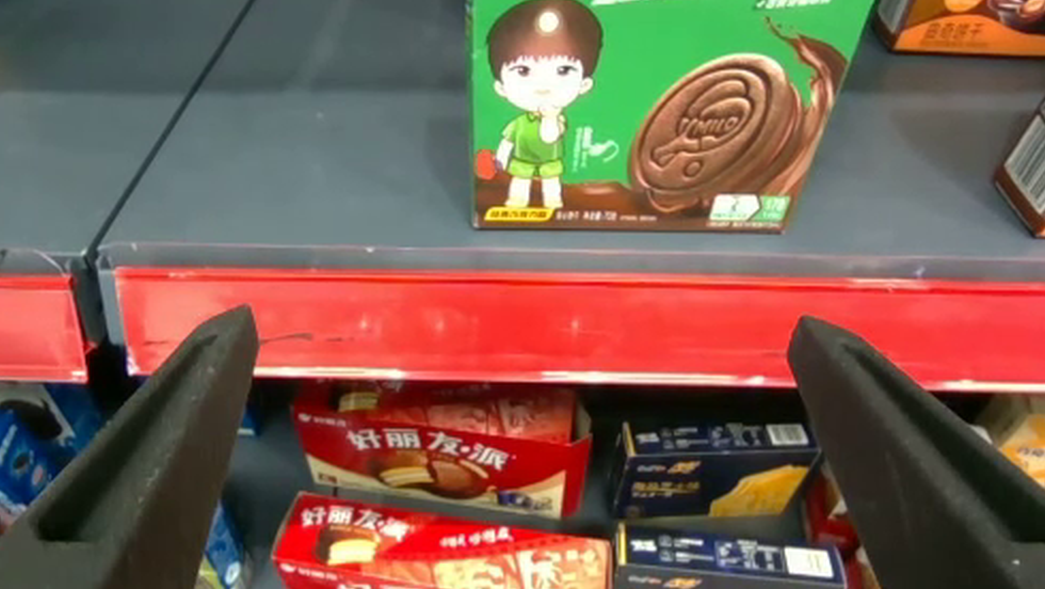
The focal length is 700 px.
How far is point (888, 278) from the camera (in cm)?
23.8
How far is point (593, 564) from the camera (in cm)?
47.6
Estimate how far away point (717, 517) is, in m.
0.61
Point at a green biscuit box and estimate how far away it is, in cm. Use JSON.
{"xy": [666, 77], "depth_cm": 20.7}
